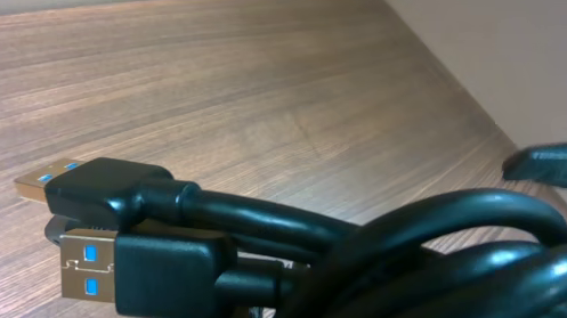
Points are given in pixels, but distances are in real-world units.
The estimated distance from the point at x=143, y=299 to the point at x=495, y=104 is 89.6 centimetres.
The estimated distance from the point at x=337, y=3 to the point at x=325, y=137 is 38.4 centimetres.
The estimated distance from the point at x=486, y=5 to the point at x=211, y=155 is 66.1 centimetres.
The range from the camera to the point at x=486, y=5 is 76.1 centimetres.
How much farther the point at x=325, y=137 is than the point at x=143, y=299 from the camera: 51.8 centimetres.
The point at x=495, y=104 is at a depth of 81.5 centimetres.
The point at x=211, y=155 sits 50.5 centimetres from the camera.
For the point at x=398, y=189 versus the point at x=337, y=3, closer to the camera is the point at x=398, y=189.
